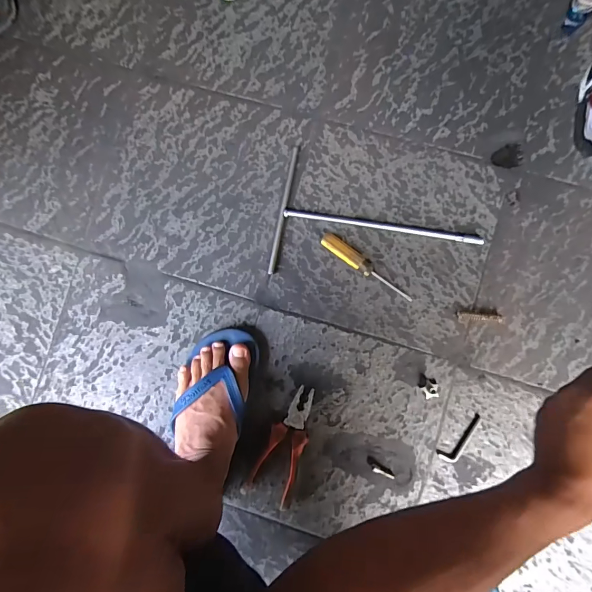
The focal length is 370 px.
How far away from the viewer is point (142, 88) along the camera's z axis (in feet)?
1.922

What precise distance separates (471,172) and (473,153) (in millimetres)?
29

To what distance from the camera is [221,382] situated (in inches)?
19.97

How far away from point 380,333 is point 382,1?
0.512 metres

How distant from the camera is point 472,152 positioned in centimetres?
54.7

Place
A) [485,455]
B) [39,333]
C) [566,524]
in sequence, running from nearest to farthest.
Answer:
1. [566,524]
2. [485,455]
3. [39,333]

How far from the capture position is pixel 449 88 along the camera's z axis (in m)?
0.555

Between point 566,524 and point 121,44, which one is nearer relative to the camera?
point 566,524

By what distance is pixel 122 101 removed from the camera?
0.586m

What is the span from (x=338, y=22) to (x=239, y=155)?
25.8 cm

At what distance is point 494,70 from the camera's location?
1.812 ft

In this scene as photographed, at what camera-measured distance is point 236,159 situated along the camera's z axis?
570 mm

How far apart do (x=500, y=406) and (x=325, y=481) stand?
0.894ft

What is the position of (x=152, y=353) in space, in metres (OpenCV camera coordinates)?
(-0.220, 0.088, 0.562)

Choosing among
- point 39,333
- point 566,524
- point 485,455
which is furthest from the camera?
point 39,333

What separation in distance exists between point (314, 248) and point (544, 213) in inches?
13.32

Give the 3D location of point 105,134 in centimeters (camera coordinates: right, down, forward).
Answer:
(-30.6, -25.8, 58.9)

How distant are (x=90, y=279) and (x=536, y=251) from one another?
0.672 metres

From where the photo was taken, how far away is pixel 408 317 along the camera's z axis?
0.541 meters

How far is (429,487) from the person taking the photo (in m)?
0.524

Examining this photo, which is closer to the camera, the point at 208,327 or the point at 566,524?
the point at 566,524

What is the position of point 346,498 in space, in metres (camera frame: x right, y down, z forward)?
(0.073, 0.293, 0.530)
